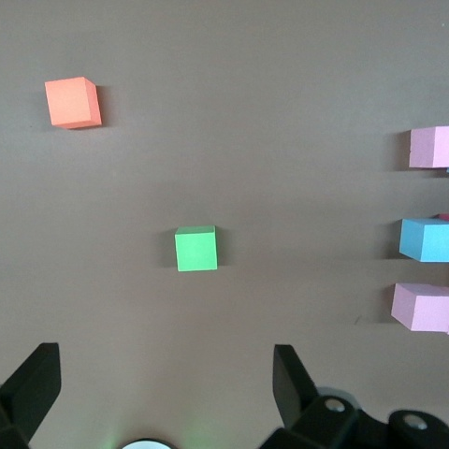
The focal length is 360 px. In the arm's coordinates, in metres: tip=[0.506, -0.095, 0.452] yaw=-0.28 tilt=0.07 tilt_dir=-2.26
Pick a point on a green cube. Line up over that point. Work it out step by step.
Green cube: pixel (195, 247)
Where the gripper would land: (189, 226)
Error right in the picture ≈ 0.010 m
Error up in the picture ≈ -0.026 m
Picture right, in the arm's axes = (cos(yaw), sin(yaw)) = (cos(-0.28), sin(-0.28)) = (0.961, -0.276)
Picture up, in the arm's axes = (-sin(yaw), cos(yaw)) = (0.276, 0.961)
Move = error right × picture right + error up × picture up = 0.010 × (0.961, -0.276) + (-0.026) × (0.276, 0.961) = (0.002, -0.028) m
New position = tip + move = (0.506, -0.095) + (0.002, -0.028) = (0.508, -0.123) m
Length of the move = √(0.002² + (-0.028)²) = 0.028 m
Lined up already (within 0.02 m)? 0.028 ≥ 0.02, so no
